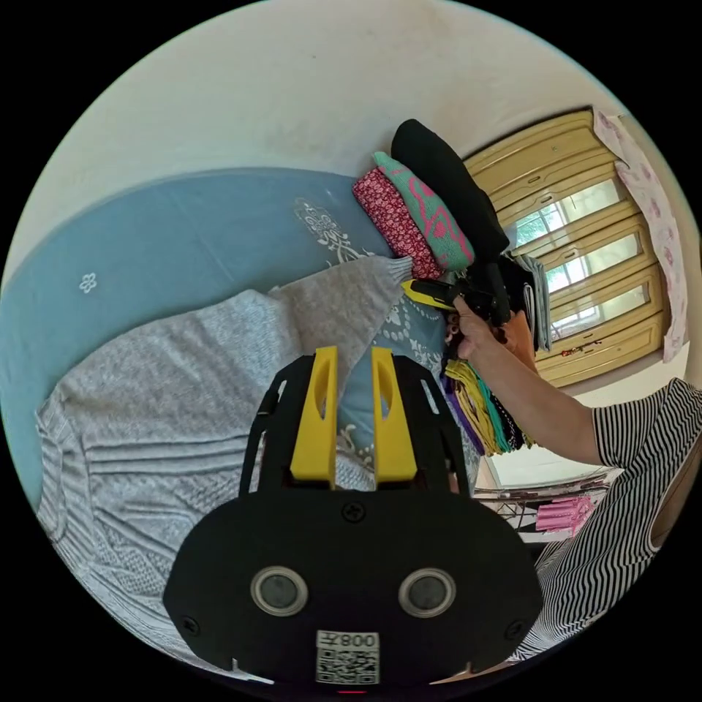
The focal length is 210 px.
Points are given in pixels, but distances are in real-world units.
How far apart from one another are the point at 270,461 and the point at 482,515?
71mm

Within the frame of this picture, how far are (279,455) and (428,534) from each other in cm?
5.5

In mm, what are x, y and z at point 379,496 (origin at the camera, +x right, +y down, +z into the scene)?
(7, 40, 50)

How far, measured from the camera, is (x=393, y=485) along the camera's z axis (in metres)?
0.06

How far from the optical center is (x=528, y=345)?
1.314 ft

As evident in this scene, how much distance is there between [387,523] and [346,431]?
0.798 feet

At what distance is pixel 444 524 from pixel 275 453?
6.0 centimetres

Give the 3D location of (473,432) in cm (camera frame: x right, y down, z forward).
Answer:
(35.8, 22.5, 52.5)

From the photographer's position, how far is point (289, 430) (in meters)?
0.07

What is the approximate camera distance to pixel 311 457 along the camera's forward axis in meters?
0.07

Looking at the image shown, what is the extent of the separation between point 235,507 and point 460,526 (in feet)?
0.21

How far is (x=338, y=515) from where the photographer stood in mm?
46

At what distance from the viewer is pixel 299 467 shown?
0.06 m

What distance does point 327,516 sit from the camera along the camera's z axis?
0.149 feet

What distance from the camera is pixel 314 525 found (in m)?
0.04

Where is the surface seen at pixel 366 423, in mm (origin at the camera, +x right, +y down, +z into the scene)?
(21, 99, 298)

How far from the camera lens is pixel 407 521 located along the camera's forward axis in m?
0.04
